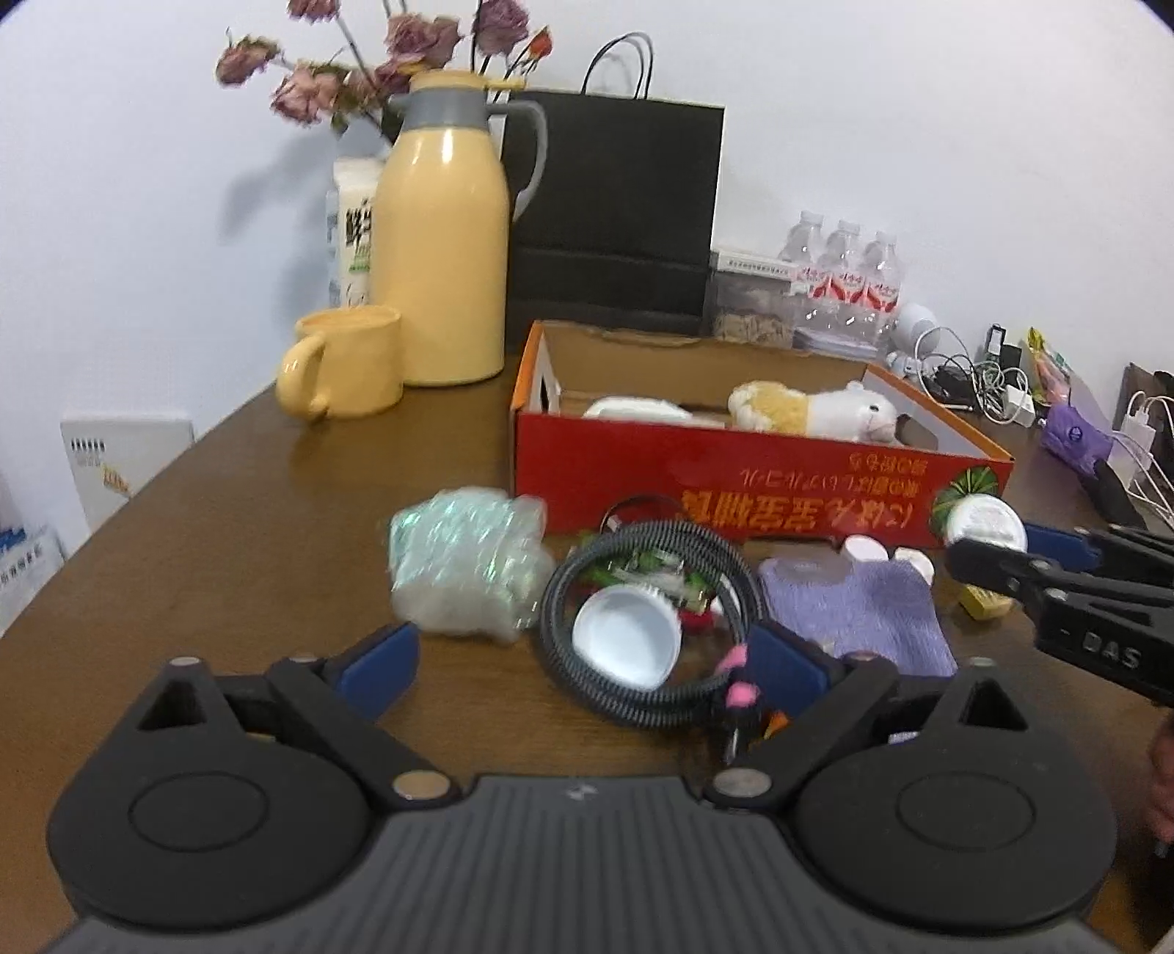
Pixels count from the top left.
If a vertical crop line were drawn between the crumpled wrapper at <463, 569> and the plush toy at <815, 412>, which side, right or left, should you keep to retain the crumpled wrapper at <463, 569>? Answer in JSON.
=> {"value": "left"}
Suppose the camera faces due south. Is the mug at <353, 371> on the east or west side of the plush toy at <815, 412>? Answer in JSON.
=> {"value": "east"}
At a constant speed, which of the crumpled wrapper at <463, 569> or the plush toy at <815, 412> would the camera reach later if heading straight for it? Answer in JSON.
=> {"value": "the plush toy"}
In a top-bottom mirrored copy of this photo, which side shows the mug at <353, 371>, right or left? Answer in JSON.
=> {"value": "left"}
